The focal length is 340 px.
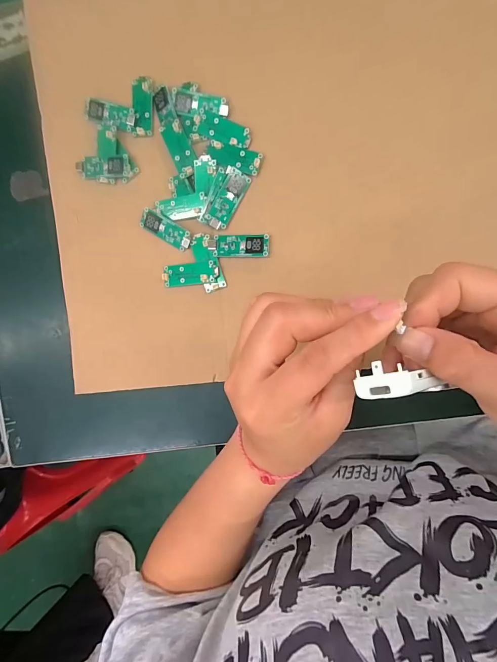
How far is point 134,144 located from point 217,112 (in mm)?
80

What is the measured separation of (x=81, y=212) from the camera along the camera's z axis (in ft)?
1.061

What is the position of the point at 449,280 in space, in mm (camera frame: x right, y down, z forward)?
(88, -22, 149)

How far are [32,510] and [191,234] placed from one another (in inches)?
32.90

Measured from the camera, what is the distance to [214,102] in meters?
0.289

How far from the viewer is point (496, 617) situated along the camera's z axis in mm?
165

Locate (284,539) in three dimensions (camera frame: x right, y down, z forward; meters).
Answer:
(0.027, 0.155, 0.252)

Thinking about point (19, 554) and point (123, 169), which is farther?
point (19, 554)

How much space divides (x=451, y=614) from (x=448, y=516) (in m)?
0.061

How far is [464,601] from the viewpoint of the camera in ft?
0.579

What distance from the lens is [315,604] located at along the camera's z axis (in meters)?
0.187

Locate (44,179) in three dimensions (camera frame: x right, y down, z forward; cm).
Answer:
(-20.0, -14.9, 33.2)

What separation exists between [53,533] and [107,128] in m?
1.262

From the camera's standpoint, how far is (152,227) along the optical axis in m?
0.304

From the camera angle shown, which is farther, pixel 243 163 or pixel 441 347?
pixel 243 163

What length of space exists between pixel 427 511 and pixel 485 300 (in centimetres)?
15.8

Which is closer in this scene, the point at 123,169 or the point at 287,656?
the point at 287,656

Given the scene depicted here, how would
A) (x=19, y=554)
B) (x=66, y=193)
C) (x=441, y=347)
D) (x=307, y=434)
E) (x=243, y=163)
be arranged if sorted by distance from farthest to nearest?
(x=19, y=554), (x=66, y=193), (x=243, y=163), (x=307, y=434), (x=441, y=347)

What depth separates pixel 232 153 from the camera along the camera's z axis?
288mm

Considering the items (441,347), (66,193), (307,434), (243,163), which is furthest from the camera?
(66,193)

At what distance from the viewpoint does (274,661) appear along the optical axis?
172 mm

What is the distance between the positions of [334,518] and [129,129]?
14.51 inches

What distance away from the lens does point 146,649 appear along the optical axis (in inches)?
9.02
